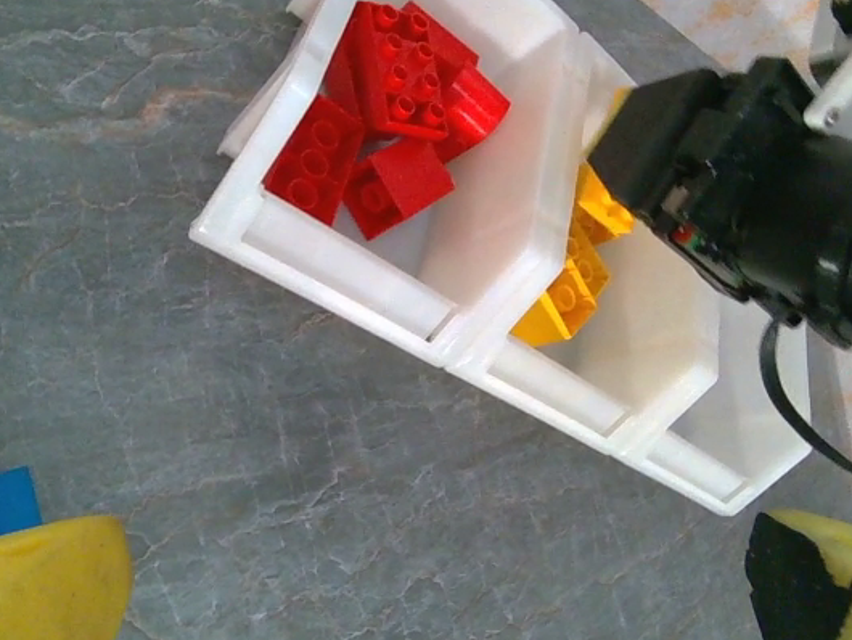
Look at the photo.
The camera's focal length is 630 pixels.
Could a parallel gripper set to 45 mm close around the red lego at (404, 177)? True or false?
true
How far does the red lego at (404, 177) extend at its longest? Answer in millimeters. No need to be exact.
48
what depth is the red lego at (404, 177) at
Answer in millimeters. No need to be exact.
282
